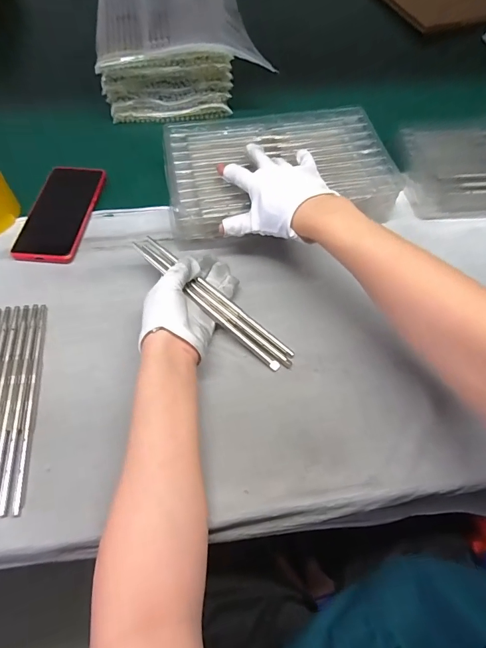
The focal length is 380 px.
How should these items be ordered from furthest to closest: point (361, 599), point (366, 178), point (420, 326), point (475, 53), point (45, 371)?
point (475, 53)
point (366, 178)
point (45, 371)
point (420, 326)
point (361, 599)

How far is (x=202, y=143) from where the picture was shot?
0.51 meters

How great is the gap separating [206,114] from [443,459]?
1.902 feet

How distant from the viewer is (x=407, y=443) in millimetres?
365

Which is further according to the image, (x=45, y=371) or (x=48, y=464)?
(x=45, y=371)

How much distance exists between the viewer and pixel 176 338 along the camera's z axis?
0.35 meters

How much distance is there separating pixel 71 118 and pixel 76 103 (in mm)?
37

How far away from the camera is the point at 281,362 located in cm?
40.2

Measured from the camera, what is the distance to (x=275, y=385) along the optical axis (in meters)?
0.39

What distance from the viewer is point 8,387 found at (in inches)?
15.14

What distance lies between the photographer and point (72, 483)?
0.35m

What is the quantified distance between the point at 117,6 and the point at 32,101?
0.43 meters

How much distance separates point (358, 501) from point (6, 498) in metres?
0.31

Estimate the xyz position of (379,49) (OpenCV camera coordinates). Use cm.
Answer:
(31.4, -63.2, 88.3)

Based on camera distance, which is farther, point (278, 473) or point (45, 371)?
point (45, 371)

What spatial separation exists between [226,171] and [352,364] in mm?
265

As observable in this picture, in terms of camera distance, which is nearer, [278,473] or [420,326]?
[420,326]

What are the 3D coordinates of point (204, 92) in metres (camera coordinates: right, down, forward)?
(-0.058, -0.352, 0.583)

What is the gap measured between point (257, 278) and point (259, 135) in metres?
0.21

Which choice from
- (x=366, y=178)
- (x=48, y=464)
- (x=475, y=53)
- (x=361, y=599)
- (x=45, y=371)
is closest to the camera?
(x=361, y=599)

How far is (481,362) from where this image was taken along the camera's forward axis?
0.29 m

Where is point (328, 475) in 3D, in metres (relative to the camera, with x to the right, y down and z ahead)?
(0.080, 0.140, 0.354)

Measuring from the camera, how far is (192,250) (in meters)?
0.47
